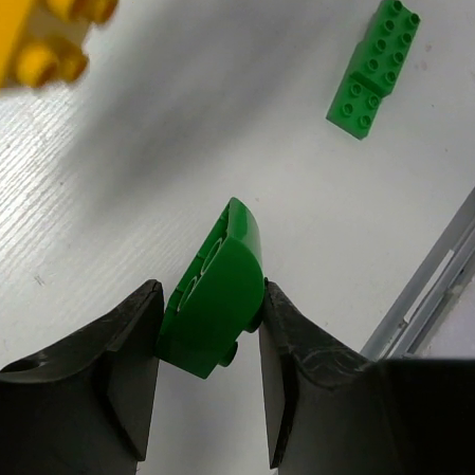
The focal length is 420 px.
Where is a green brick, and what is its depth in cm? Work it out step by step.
Pixel: (380, 55)
Opposite edges: (365, 36), (406, 56)
Apparent size = √((406 − 365)² + (56 − 36)²) = 46 px
Actual size ≈ 3.3 cm
Depth = focal length × actual size ÷ apparent size = 420 × 3.3 ÷ 46 = 30.1 cm
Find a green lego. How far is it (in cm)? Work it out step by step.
Pixel: (352, 112)
Opposite edges: (344, 129), (364, 88)
Apparent size = √((364 − 344)² + (129 − 88)²) = 46 px
Actual size ≈ 3.3 cm
Depth = focal length × actual size ÷ apparent size = 420 × 3.3 ÷ 46 = 30.1 cm
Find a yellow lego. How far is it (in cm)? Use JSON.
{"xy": [8, 36], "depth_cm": 7.8}
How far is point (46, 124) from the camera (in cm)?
24.0
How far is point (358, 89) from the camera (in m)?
0.293
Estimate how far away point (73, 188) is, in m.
0.245
